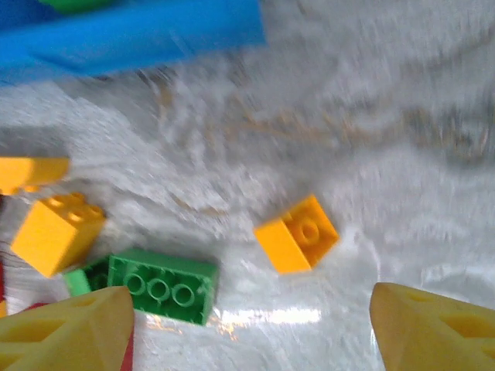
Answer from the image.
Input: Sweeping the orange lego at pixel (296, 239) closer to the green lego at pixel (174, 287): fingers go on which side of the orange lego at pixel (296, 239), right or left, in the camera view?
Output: Right.
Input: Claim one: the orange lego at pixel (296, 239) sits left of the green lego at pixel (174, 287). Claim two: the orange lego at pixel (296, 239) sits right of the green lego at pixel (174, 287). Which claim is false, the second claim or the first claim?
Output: The first claim.
